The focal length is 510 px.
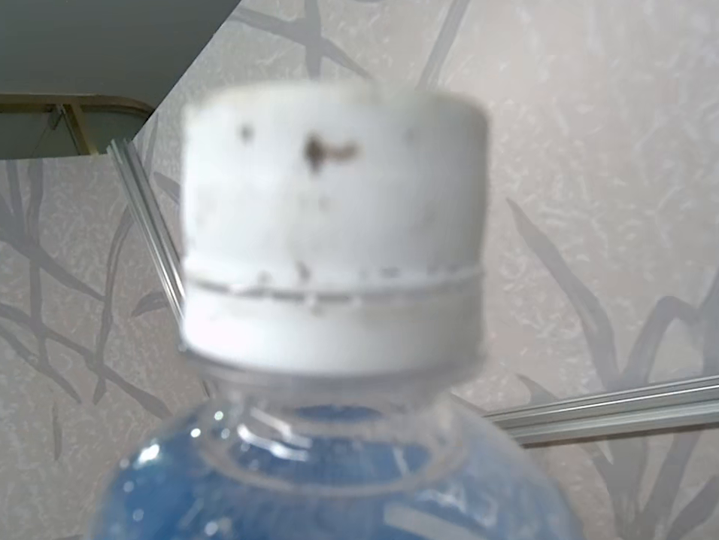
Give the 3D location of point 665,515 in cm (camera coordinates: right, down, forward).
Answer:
(29.3, 22.4, 48.7)

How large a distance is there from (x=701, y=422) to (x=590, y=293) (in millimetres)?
135

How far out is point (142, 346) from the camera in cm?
78.9

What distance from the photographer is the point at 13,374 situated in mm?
646

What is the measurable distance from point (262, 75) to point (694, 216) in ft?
1.628

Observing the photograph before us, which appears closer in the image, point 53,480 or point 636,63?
point 636,63

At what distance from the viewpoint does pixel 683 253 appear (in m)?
0.450

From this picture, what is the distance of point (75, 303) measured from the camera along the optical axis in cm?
73.4

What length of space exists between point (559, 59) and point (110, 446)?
716mm

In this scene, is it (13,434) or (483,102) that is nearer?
(483,102)

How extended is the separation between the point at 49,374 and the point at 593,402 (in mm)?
688

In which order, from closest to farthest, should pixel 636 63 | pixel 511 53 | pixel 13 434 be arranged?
1. pixel 636 63
2. pixel 511 53
3. pixel 13 434

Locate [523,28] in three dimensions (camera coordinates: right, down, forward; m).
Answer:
(0.142, -0.196, 0.495)

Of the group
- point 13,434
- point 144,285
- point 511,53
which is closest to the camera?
point 511,53

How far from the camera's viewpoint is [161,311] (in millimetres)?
833

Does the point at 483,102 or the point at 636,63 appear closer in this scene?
the point at 636,63

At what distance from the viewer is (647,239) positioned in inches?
18.24

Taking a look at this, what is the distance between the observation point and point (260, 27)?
0.661 meters

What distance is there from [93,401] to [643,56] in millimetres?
750

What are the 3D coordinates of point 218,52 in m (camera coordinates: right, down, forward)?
(-0.192, -0.266, 0.708)

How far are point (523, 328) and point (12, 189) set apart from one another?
2.364 ft

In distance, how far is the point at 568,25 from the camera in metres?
0.474

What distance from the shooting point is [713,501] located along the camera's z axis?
0.462 metres
